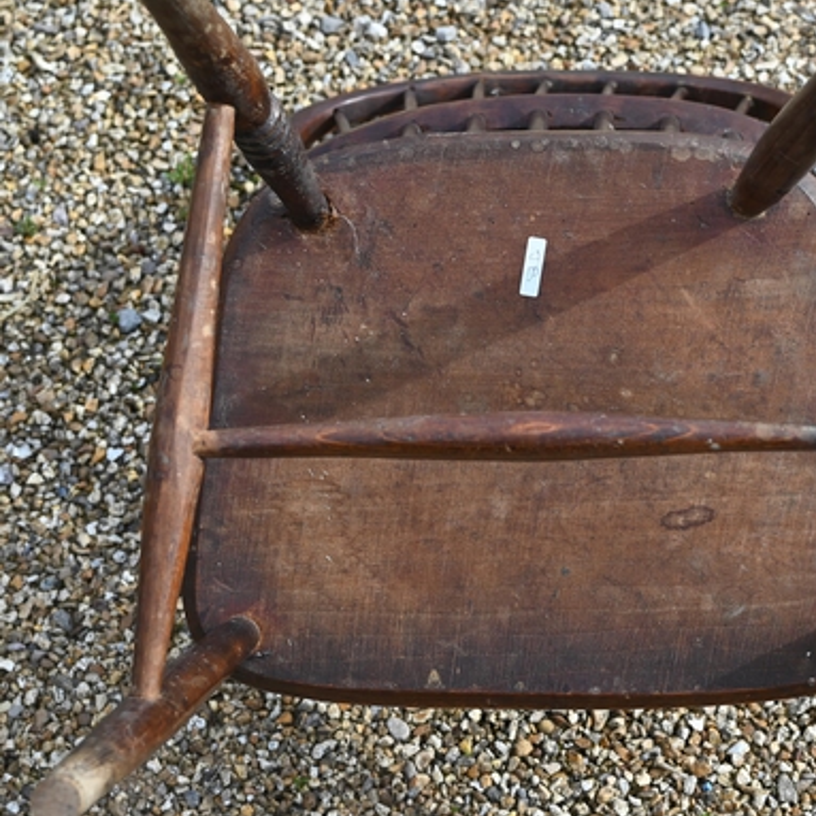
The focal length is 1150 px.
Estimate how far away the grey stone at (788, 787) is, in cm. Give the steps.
Edge pixels: (786, 773), (787, 804)
Physical span ≈ 6.1 cm
Span in the image = √((787 − 786)² + (804 − 773)²) = 31 px
Depth = focal length × physical span / span in the image = 1150 × 6.1 / 31 = 226.3 cm
